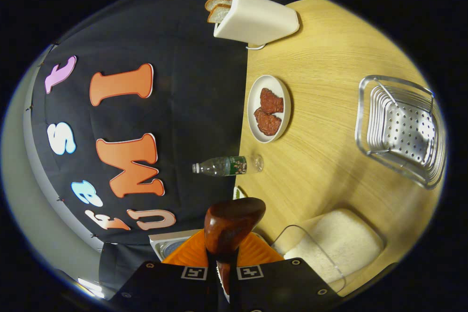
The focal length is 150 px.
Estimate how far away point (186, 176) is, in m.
0.686
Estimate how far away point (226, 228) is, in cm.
7.6
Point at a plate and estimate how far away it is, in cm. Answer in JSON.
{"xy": [268, 82], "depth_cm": 34.0}
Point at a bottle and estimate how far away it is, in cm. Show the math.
Pixel: (226, 166)
Endpoints: (192, 168), (263, 163)
Apparent size = √((263 − 192)² + (168 − 163)²) = 71 px
True size ≈ 20.6 cm
Distance from the camera = focal length × true size / apparent size = 150 × 20.6 / 71 = 43.5 cm
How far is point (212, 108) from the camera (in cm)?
56.2
